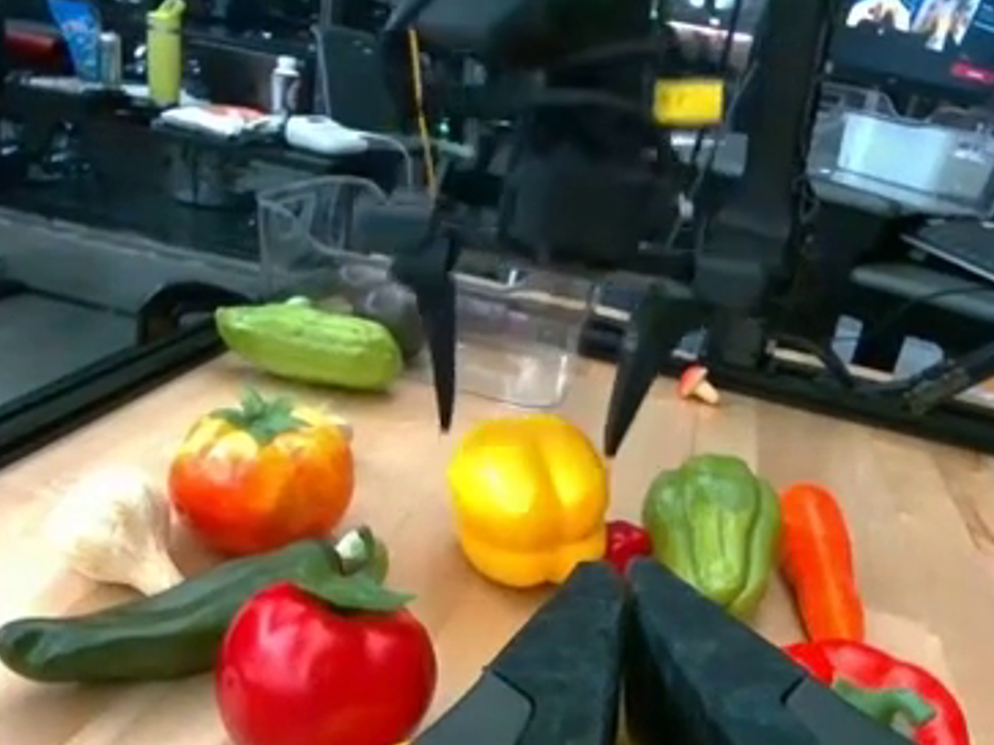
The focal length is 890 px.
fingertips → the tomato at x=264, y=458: 30.8 centimetres.
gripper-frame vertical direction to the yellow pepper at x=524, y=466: Down.
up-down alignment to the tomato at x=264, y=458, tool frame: Down by 8.3 centimetres.
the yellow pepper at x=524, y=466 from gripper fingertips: 30.1 centimetres.
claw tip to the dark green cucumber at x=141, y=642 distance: 26.2 centimetres.
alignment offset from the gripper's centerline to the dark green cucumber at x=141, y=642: Left by 15.3 centimetres; down by 11.9 centimetres.
